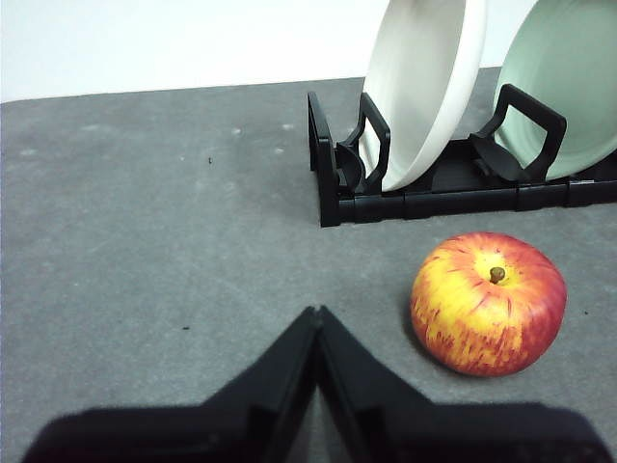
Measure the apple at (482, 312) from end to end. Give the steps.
True size ≈ 7.6 cm
Opposite edges: (456, 371), (516, 239)
Size in pixels = √((516 - 456)² + (371 - 239)²) = 145 px
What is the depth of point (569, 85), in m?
0.397
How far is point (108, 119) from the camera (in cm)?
59.0
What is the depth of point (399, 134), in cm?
39.5
